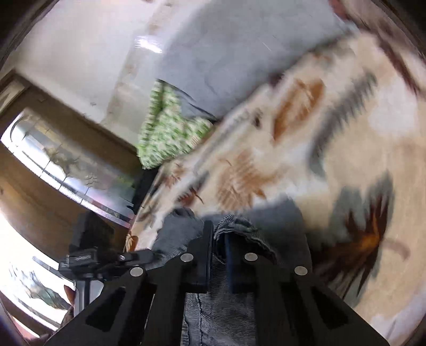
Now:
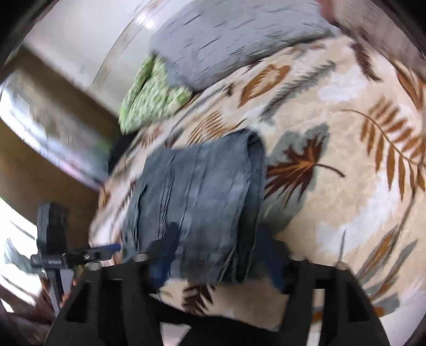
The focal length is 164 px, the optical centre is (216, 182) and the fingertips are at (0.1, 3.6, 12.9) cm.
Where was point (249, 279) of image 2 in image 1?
out of view
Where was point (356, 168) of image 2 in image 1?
[421, 244]
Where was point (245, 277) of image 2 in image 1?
out of view
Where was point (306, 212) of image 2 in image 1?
[364, 306]
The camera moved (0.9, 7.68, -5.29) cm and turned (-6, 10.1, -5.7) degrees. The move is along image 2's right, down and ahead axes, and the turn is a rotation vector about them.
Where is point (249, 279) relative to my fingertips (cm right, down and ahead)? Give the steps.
Same point in image 1: out of view, so can't triangulate
Depth ≈ 14.5 cm
Right of the camera ≈ 3.4 cm
Down from the camera ≈ 10.0 cm
From the fingertips = (right, down, depth) - fingertips = (3.4, 10.0, 14.5) - (0.1, 3.6, 12.9) = (3.3, 6.4, 1.6) cm
Between the fingers? no
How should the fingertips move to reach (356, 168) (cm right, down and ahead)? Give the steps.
Same point in image 1: (421, 244)
Lens distortion: too large to triangulate
Depth ≈ 12.5 cm
Right of the camera ≈ 14.9 cm
Down from the camera ≈ -1.5 cm
From the fingertips = (right, down, depth) - fingertips = (14.9, -1.5, 12.5) - (0.1, 3.6, 12.9) = (14.8, -5.1, -0.4) cm
Between the fingers? no
